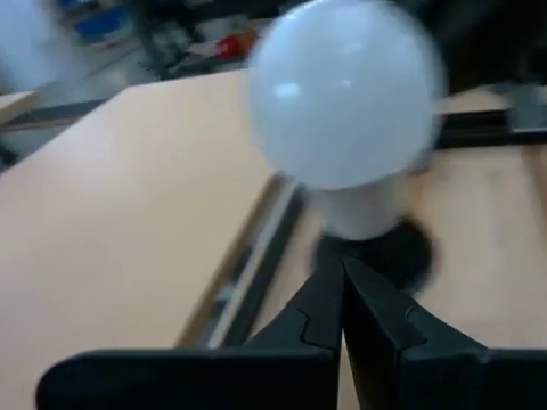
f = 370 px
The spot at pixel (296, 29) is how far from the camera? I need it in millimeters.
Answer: 92
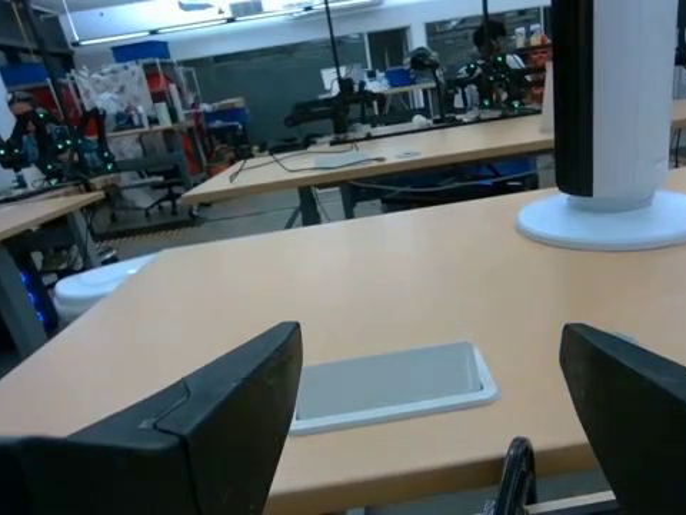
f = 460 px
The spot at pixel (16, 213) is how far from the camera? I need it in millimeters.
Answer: 2080
